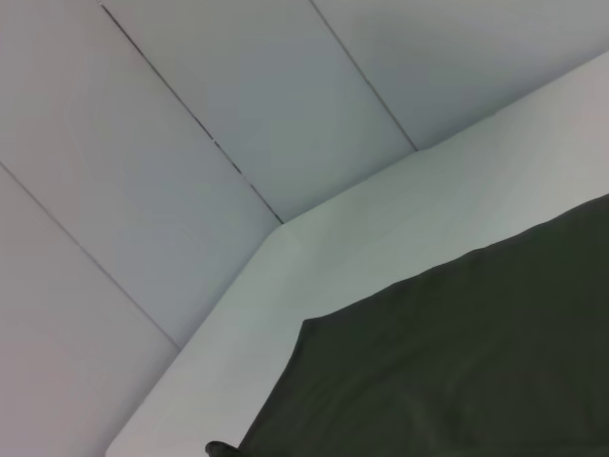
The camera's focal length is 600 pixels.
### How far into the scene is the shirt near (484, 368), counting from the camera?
Roughly 17.7 in from the viewpoint.

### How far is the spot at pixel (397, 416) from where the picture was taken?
About 18.6 in from the camera.

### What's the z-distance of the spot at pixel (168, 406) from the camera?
Approximately 34.3 in.

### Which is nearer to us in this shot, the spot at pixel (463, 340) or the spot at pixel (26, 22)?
That would be the spot at pixel (463, 340).

